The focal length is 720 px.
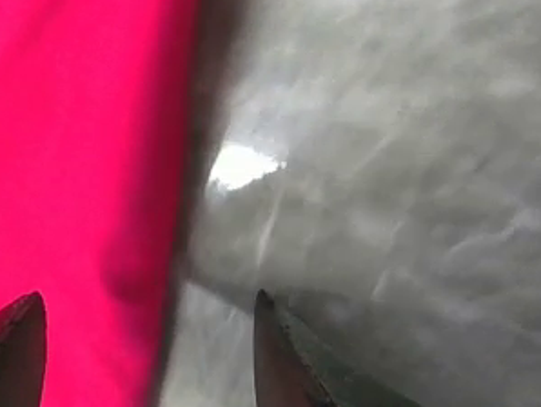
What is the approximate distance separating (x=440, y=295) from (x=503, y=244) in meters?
0.015

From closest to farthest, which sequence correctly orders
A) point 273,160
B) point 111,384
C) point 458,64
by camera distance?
point 458,64, point 273,160, point 111,384

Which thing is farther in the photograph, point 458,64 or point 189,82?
point 189,82

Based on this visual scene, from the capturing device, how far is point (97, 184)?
149 mm

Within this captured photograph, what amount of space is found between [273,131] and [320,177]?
0.013 metres

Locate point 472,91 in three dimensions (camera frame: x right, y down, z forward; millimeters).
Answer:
(32, -18, 120)

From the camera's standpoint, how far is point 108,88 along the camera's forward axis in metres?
0.140

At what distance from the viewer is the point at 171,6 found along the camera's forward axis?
0.132m

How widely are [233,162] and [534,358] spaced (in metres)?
0.065

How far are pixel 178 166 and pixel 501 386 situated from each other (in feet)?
0.244

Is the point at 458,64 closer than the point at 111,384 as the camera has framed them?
Yes

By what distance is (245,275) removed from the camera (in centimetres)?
15.1

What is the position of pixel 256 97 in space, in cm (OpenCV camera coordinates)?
(-0.3, -2.0, 13.8)

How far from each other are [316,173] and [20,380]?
0.214ft

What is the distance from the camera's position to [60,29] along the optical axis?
0.142 m

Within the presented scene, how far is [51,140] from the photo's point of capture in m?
0.151

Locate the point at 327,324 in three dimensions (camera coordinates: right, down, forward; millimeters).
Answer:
(11, 24, 145)

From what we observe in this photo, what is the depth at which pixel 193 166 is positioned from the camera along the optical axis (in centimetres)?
14.9

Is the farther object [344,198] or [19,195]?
[19,195]

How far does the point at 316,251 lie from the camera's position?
142mm

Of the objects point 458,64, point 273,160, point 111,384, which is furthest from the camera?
point 111,384

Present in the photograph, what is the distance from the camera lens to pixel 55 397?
18.1 centimetres
